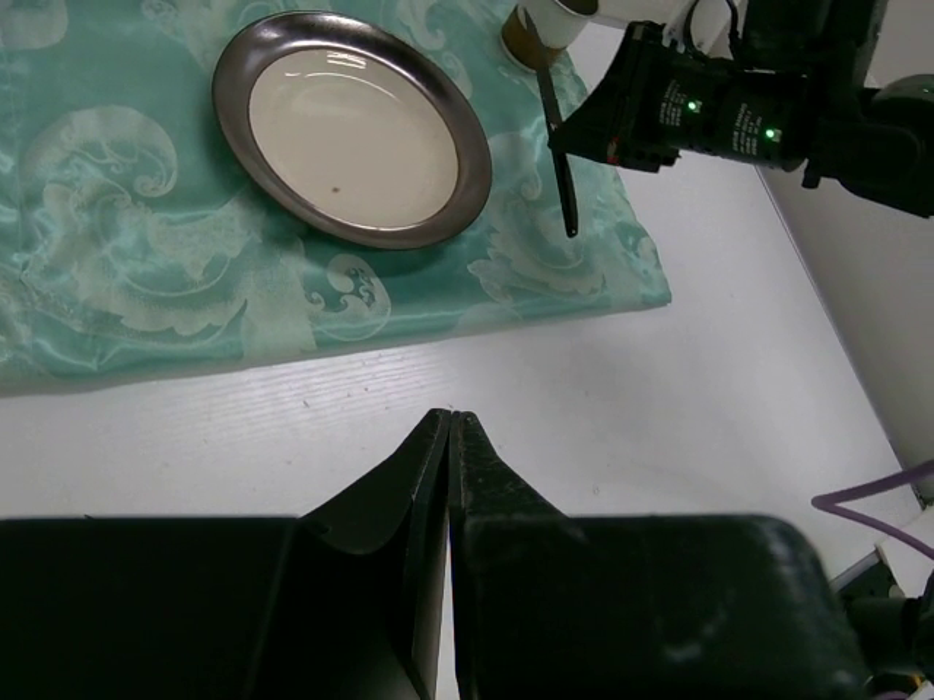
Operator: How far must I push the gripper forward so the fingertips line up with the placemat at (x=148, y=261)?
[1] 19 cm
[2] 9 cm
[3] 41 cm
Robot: 1
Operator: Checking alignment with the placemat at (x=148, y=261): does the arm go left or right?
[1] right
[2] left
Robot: 2
